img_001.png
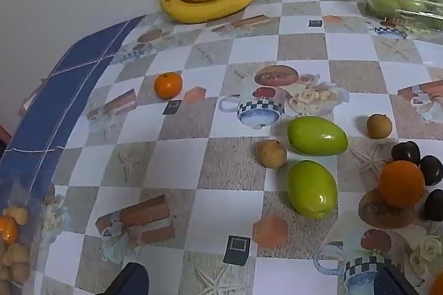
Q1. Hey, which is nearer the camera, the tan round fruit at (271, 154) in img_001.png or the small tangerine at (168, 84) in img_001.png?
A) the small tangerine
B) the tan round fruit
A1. B)

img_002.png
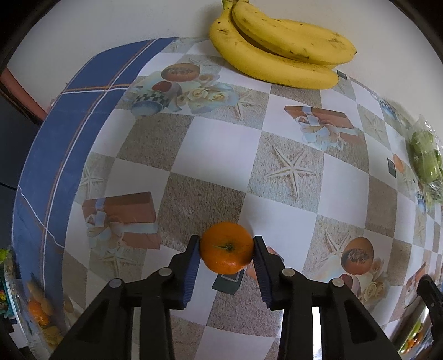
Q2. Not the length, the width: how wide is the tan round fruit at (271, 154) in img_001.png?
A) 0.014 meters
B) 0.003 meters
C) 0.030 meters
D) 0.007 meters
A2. C)

